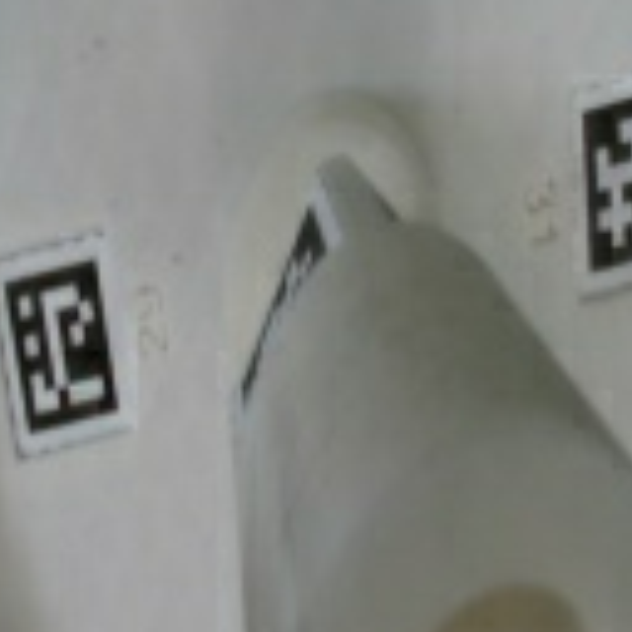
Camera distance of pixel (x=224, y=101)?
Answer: ~16.5 cm.
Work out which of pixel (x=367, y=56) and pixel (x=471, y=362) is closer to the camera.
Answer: Pixel (x=471, y=362).
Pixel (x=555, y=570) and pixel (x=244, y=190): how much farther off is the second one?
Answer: ~10.1 cm.
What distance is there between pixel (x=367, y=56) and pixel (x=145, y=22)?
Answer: ~4.5 cm.
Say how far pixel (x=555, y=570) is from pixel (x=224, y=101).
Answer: ~11.3 cm.
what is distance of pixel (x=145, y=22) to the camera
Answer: ~16.3 cm.
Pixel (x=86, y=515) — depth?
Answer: ~18.1 cm.
